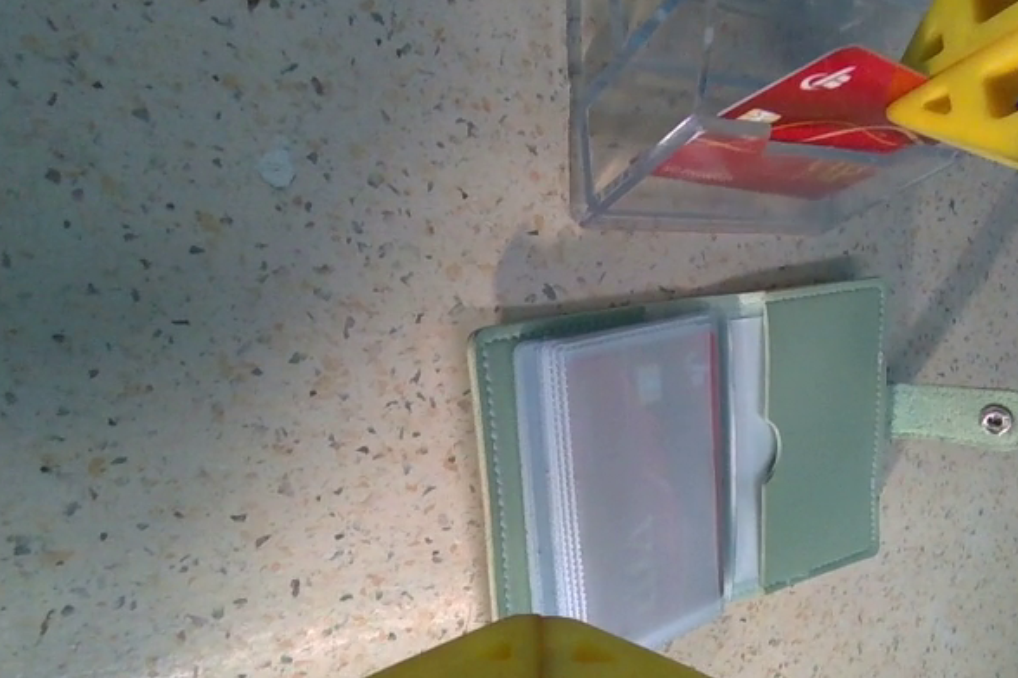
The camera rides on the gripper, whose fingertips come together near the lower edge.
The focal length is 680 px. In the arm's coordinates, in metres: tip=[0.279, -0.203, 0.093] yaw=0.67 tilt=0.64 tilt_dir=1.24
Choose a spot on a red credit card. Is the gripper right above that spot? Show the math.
Red credit card: at (786, 135)
Where the gripper would land: (361, 507)
Error right in the picture ~ 0.094 m
Error up in the picture ~ 0.089 m
Picture right, in the arm's axes = (cos(yaw), sin(yaw)) = (cos(0.67), sin(0.67)) = (0.784, 0.621)
Picture up, in the arm's axes = (-sin(yaw), cos(yaw)) = (-0.621, 0.784)
Move = error right * picture right + error up * picture up = 0.094 * (0.784, 0.621) + 0.089 * (-0.621, 0.784) = (0.018, 0.128) m
New position = tip + move = (0.279, -0.203) + (0.018, 0.128) = (0.297, -0.075) m
Length of the move = sqrt(0.018**2 + 0.128**2) = 0.129 m
Lined up (within 0.02 m)? 0.129 >= 0.02, so no
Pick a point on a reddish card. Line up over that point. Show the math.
Reddish card: at (646, 462)
Where the gripper would land: (361, 507)
Error right in the picture ~ 0.076 m
Error up in the picture ~ 0.005 m
Picture right, in the arm's axes = (cos(yaw), sin(yaw)) = (cos(0.67), sin(0.67)) = (0.784, 0.621)
Picture up, in the arm's axes = (-sin(yaw), cos(yaw)) = (-0.621, 0.784)
Move = error right * picture right + error up * picture up = 0.076 * (0.784, 0.621) + 0.005 * (-0.621, 0.784) = (0.056, 0.051) m
New position = tip + move = (0.279, -0.203) + (0.056, 0.051) = (0.335, -0.152) m
Length of the move = sqrt(0.056**2 + 0.051**2) = 0.076 m
Already lined up (within 0.02 m)? 0.076 >= 0.02, so no
